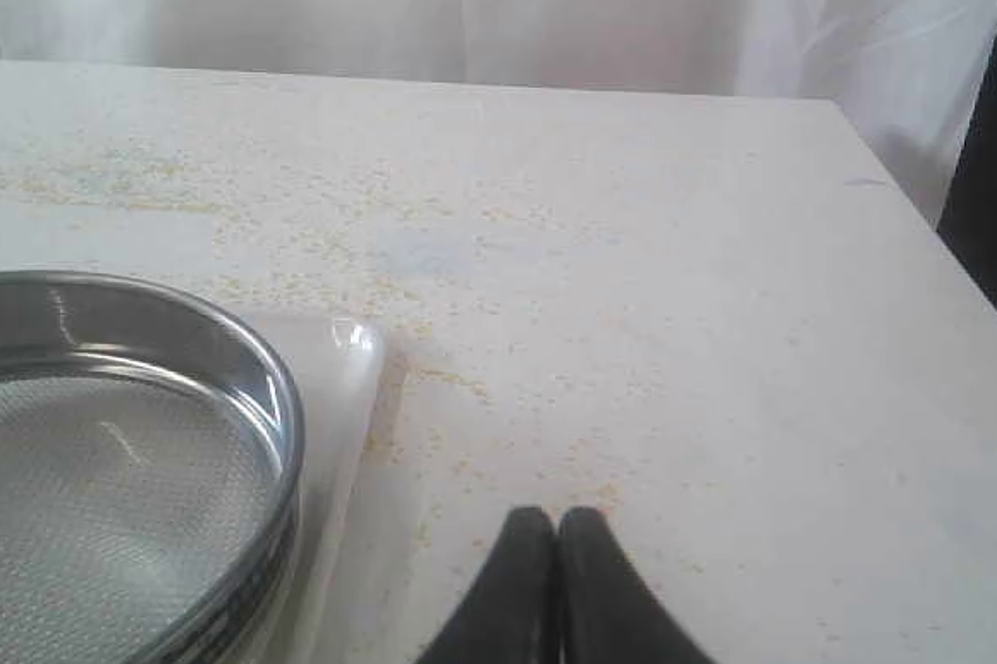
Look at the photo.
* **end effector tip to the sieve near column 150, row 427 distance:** 0.27m.
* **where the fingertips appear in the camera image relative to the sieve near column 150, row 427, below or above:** Below.
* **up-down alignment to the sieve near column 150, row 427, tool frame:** 0.07m down.
